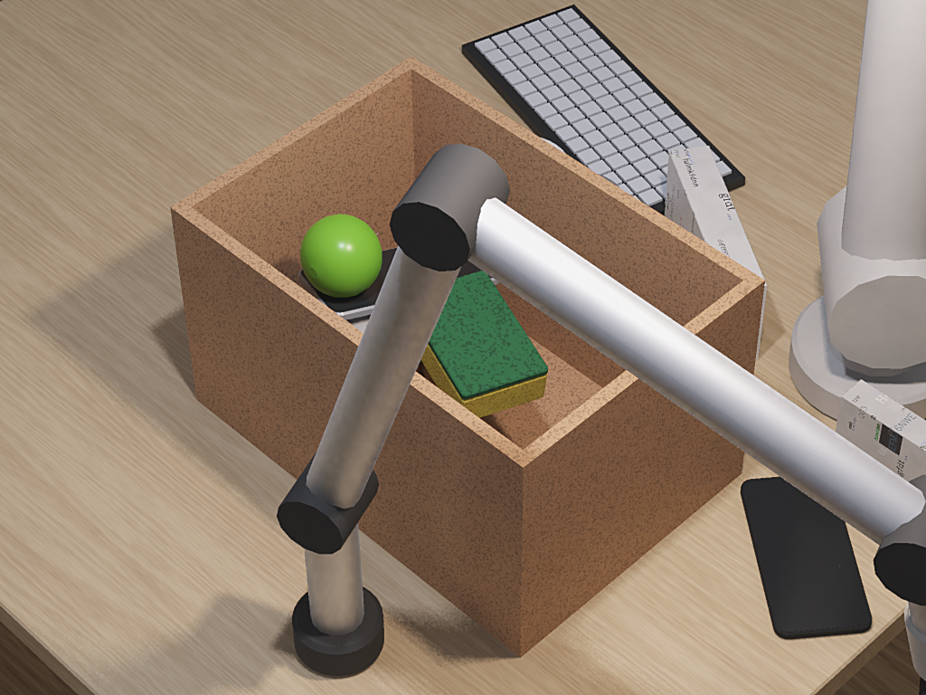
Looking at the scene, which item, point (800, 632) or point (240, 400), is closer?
point (800, 632)

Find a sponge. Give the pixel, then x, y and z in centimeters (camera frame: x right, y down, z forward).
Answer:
(483, 350), at (1.6, 0.2, 174.8)

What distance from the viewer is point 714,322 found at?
1.655 metres

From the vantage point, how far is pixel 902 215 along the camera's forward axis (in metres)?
1.735

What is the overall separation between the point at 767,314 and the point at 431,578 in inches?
16.39

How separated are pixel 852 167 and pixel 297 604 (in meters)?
0.544

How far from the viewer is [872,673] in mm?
2701

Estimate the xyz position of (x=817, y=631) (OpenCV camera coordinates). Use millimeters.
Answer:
(271, 216, 1717)

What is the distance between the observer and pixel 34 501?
1.824 meters

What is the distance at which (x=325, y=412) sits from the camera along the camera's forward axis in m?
1.734

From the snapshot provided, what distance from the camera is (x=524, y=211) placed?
1.846m

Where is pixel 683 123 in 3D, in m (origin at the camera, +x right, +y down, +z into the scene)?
(0.207, -0.211, 2.119)

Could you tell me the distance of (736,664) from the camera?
1.706m

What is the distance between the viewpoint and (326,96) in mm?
2178

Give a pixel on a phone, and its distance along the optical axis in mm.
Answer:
(804, 562), 1763 mm

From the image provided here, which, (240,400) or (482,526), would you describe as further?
(240,400)

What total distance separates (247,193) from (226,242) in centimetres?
8.3

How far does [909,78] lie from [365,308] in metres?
0.457
